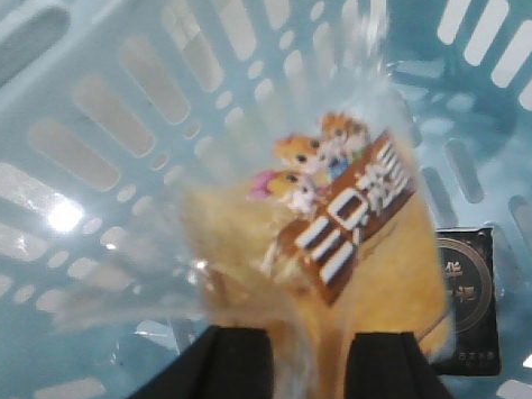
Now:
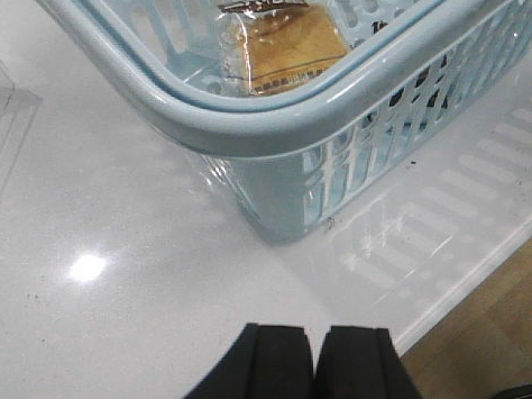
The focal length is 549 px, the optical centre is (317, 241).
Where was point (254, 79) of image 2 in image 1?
hidden
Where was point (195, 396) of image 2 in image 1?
on the gripper
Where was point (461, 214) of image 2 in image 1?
out of view
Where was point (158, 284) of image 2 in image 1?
out of view
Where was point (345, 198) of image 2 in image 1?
out of view
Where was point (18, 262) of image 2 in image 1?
out of view
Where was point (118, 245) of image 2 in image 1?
out of view
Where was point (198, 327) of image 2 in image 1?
out of view
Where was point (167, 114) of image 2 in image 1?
out of view
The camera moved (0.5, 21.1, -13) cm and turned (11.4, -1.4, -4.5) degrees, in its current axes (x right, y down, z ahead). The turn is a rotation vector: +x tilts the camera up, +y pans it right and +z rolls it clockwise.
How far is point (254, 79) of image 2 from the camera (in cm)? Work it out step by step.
Same point in image 1: hidden, so can't triangulate
Estimated depth ≈ 36.6 cm
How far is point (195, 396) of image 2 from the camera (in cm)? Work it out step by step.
Same point in image 1: it moves with the camera, so can't triangulate
Estimated depth ≈ 8.7 cm
